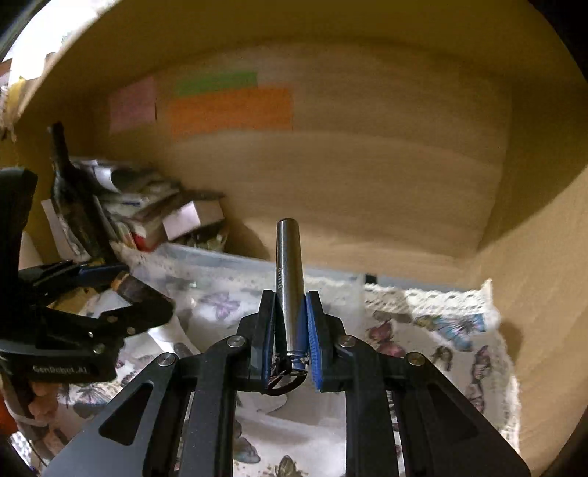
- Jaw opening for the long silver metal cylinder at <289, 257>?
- 1.4 cm
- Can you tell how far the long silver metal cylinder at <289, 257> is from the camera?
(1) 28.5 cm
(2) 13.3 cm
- 2
